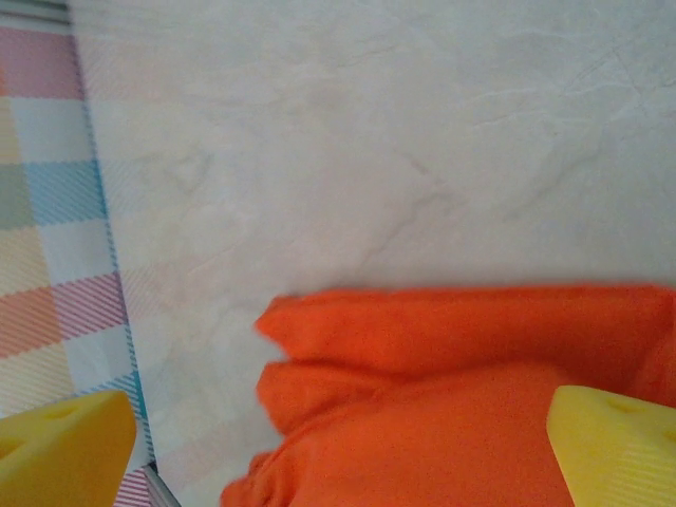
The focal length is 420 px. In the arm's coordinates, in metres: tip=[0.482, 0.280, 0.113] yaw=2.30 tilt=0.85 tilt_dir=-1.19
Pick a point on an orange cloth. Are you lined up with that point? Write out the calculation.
Orange cloth: at (409, 398)
Spot straight below the gripper: (516, 314)
Gap right in the picture ≈ -0.036 m
Gap up in the picture ≈ -0.044 m
Picture right, in the arm's axes = (cos(yaw), sin(yaw)) = (cos(2.30), sin(2.30)) = (-0.666, 0.746)
Picture up, in the arm's axes = (-sin(yaw), cos(yaw)) = (-0.746, -0.666)
Move = gap right × picture right + gap up × picture up = -0.036 × (-0.666, 0.746) + (-0.044) × (-0.746, -0.666) = (0.057, 0.002) m
New position = tip + move = (0.482, 0.280) + (0.057, 0.002) = (0.539, 0.282) m
Length of the move = √(0.057² + 0.002²) = 0.057 m
Lined up (within 0.02 m)? 0.057 ≥ 0.02, so no
